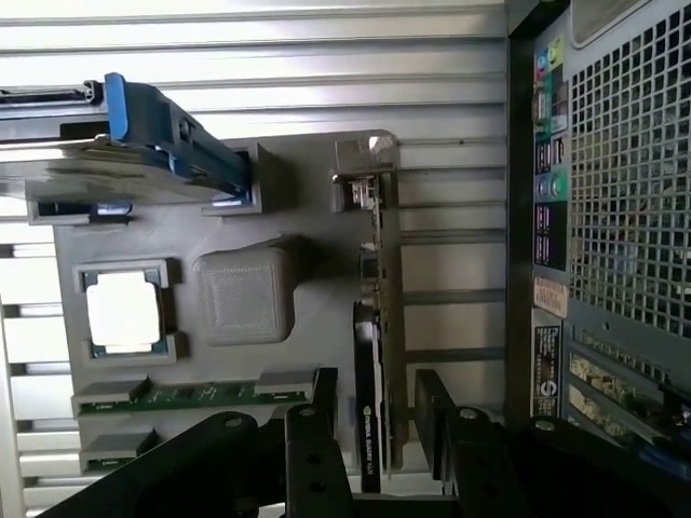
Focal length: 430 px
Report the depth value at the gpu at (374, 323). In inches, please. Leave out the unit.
7.7
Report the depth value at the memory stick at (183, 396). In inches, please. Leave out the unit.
10.2
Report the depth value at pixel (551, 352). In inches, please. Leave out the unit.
10.4
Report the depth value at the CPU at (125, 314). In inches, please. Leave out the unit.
10.0
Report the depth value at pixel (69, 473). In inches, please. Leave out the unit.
11.4
